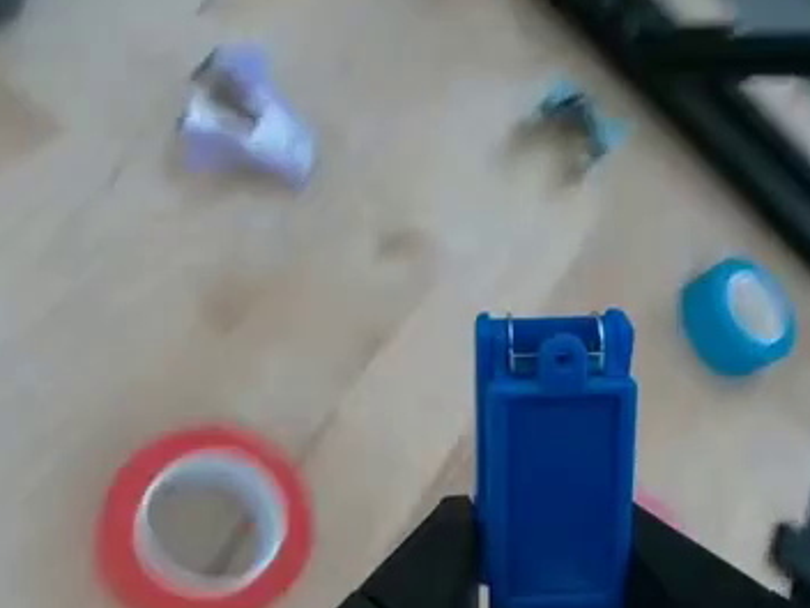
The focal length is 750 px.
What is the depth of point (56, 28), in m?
0.281
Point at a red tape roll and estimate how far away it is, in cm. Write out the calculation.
Pixel: (219, 457)
Edges: (100, 527), (309, 527)
Apparent size = 309 − 100 = 209 px
Actual size ≈ 5.9 cm
Distance from the camera = focal length × actual size ÷ apparent size = 750 × 5.9 ÷ 209 = 21.2 cm
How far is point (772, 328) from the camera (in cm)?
39.9
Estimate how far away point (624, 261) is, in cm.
39.9
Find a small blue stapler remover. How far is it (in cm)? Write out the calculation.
Pixel: (558, 388)
Edges: (479, 481), (631, 481)
Apparent size = 631 − 479 = 152 px
Actual size ≈ 1.7 cm
Distance from the camera = focal length × actual size ÷ apparent size = 750 × 1.7 ÷ 152 = 8.4 cm
